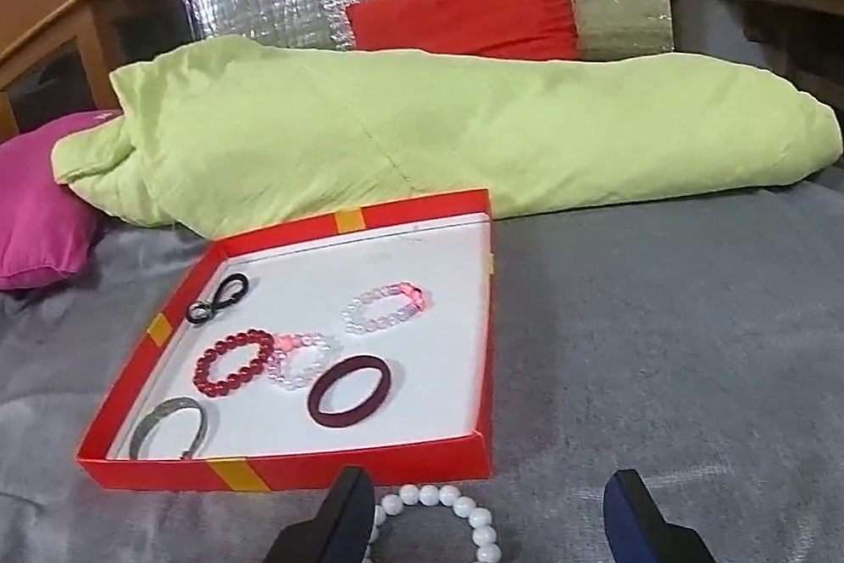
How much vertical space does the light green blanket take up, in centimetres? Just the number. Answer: 19.6
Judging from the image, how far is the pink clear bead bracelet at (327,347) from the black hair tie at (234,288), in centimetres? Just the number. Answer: 16.5
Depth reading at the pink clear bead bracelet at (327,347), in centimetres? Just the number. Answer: 32.2
